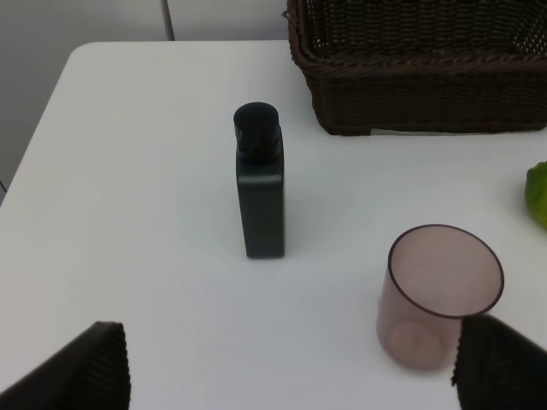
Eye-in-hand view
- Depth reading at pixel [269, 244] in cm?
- Somewhere near 42 centimeters.
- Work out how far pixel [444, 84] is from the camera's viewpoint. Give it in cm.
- 47 centimeters from the camera.
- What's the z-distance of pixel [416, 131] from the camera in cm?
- Its depth is about 52 centimeters.
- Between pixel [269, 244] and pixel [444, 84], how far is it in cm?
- Roughly 21 centimeters.
